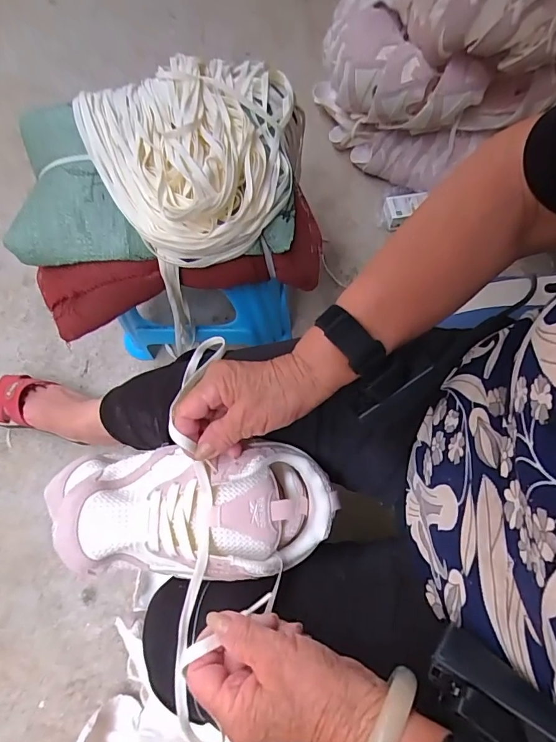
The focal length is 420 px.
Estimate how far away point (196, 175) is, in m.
0.482
